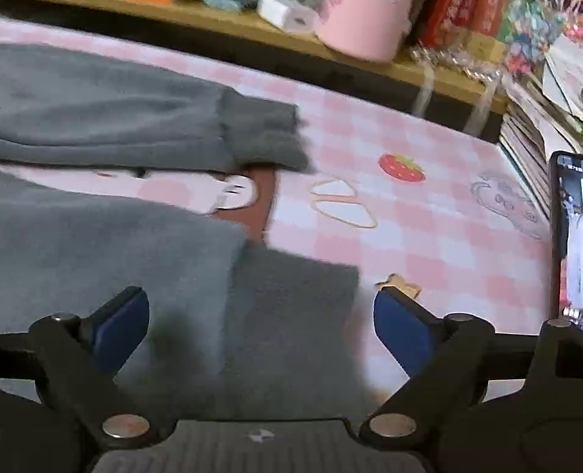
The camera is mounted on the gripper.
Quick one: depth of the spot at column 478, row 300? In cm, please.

22.7

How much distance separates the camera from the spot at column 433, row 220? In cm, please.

28.0

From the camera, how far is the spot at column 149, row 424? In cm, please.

5.9

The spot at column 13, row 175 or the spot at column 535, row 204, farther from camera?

spot at column 535, row 204

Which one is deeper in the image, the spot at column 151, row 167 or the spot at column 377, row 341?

spot at column 151, row 167

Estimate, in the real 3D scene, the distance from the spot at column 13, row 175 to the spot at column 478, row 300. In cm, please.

25.2

